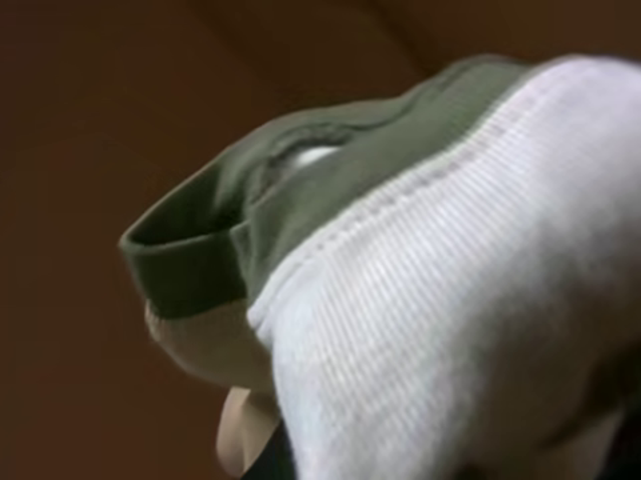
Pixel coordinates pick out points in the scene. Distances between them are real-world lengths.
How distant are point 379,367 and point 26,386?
456 millimetres

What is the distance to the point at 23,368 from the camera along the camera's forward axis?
0.406 m

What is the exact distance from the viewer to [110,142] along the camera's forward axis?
1.344 ft

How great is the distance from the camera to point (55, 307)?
0.409m

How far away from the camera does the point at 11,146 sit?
391 mm

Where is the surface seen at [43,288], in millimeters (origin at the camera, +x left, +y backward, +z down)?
(244, -405, 43)

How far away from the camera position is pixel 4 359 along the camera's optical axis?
402mm

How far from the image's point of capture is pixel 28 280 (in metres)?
0.402

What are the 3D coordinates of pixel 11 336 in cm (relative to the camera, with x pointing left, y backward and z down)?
(26.9, -40.2, 8.5)

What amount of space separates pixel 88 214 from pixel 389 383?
416 mm

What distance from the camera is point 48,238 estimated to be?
403 millimetres

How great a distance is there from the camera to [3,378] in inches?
15.87

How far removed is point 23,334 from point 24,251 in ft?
0.241

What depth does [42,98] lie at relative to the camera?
39.3cm

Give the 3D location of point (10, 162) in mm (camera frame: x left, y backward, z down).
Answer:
(263, -391, -67)
